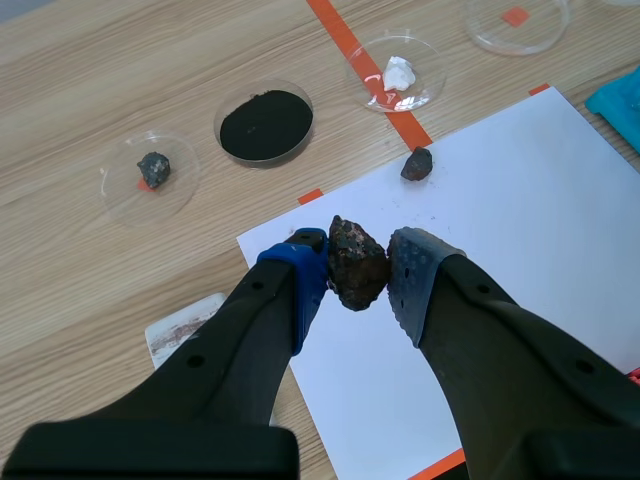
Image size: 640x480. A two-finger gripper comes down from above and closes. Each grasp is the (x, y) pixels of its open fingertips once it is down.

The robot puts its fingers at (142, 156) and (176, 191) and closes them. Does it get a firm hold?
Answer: Yes

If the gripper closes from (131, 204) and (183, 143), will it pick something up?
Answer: Yes

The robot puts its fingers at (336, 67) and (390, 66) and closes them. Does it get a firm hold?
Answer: No

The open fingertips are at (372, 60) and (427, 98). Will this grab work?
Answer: Yes

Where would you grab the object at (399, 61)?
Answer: [[371, 78], [427, 79]]

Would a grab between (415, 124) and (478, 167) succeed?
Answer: No

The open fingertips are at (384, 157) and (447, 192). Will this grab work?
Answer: Yes

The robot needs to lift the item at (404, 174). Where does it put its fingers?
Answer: [[399, 157], [440, 181]]

